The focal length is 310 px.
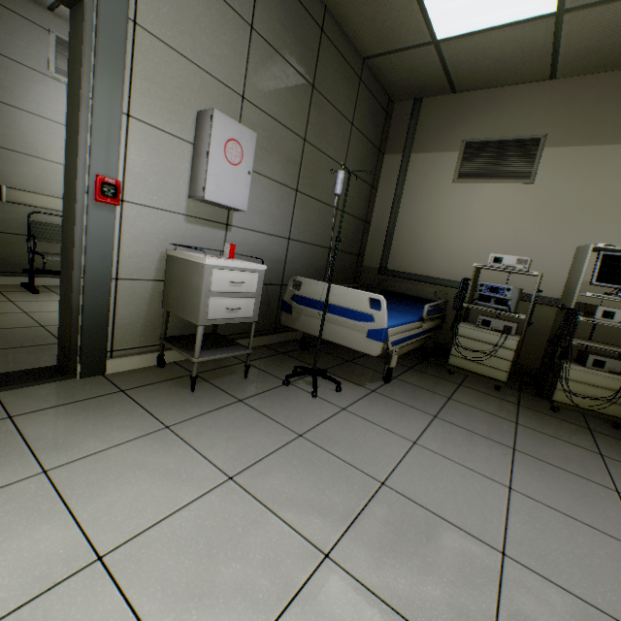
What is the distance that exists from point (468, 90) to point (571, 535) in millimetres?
4479

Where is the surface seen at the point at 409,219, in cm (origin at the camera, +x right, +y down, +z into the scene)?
(138, -126, 431)

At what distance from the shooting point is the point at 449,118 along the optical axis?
398cm

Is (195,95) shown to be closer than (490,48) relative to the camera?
Yes

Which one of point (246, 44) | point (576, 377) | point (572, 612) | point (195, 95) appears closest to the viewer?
point (572, 612)

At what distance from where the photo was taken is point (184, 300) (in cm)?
202

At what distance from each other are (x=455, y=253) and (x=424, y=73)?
2.14 m

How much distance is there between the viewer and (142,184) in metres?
1.99

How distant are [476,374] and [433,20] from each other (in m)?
3.39

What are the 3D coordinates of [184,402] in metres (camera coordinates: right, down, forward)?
(-0.76, 0.56, 1.89)

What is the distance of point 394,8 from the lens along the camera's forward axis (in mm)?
2795

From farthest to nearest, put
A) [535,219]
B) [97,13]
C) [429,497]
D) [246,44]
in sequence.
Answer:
[535,219]
[246,44]
[97,13]
[429,497]

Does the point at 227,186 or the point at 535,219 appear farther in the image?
the point at 535,219

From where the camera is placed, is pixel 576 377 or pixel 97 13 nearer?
pixel 97 13

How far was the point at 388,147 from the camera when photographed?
4449mm

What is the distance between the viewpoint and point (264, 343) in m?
3.30

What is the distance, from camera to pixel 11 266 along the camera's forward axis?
3.95 meters

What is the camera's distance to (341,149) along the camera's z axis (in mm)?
3613

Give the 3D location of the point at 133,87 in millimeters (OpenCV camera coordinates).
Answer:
(-1041, -1310, 1826)

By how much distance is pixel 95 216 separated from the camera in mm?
1809

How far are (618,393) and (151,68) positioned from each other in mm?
4237

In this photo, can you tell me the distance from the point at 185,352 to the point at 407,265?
10.9 feet

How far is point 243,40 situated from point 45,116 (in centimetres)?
324
